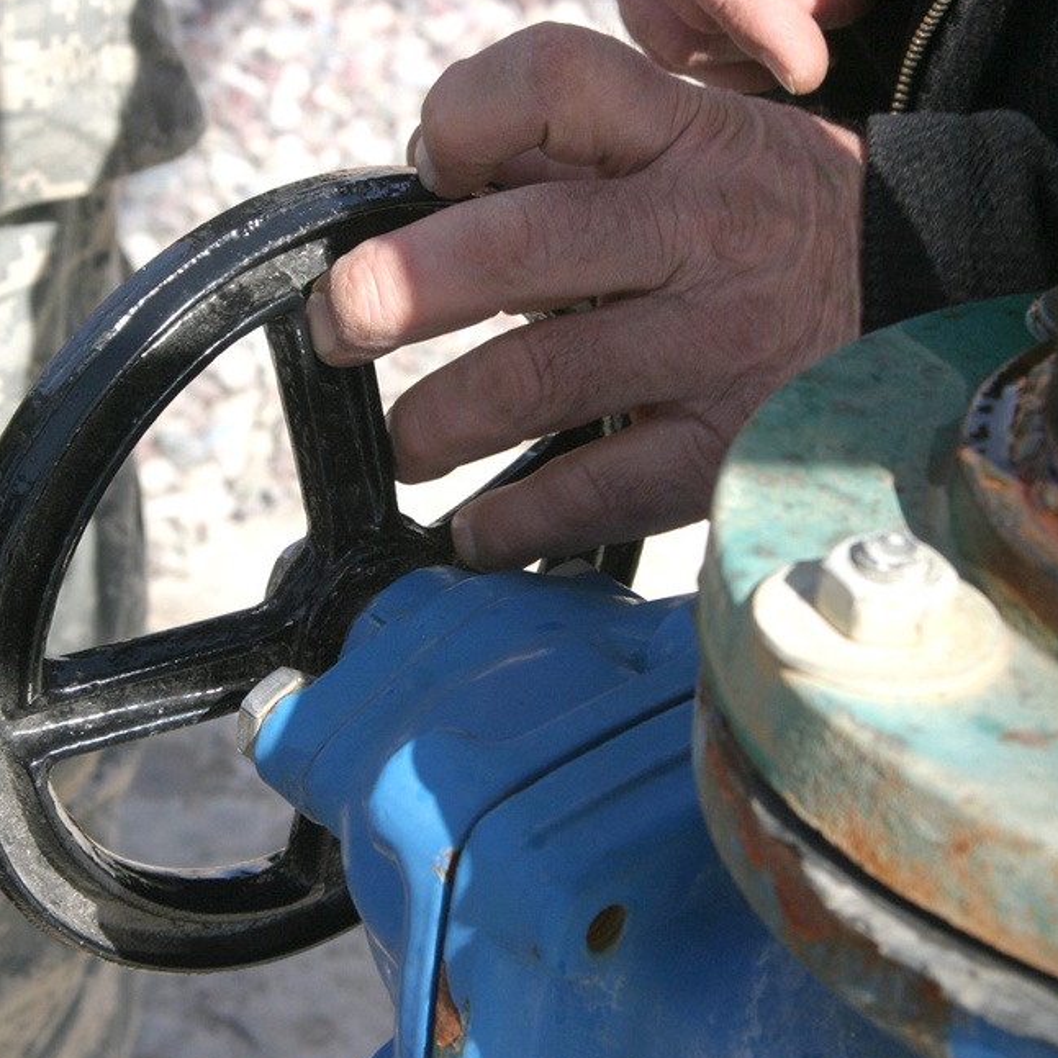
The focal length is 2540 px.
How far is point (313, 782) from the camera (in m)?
0.671
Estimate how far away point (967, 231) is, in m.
0.762
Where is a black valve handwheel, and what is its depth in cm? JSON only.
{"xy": [182, 662], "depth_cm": 74.4}
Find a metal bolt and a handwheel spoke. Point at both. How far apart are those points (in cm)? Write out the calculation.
Metal bolt: pixel (885, 588), depth: about 48.4 cm
Handwheel spoke: pixel (149, 685), depth: about 74.7 cm
Difference in the image plane: about 17.5 cm
Depth difference = 74.7 - 48.4 = 26.3 cm
Straight-line distance = sqrt(difference in the image plane^2 + depth difference^2) = sqrt(17.5^2 + 26.3^2) = 31.6 cm
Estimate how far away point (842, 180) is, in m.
0.807
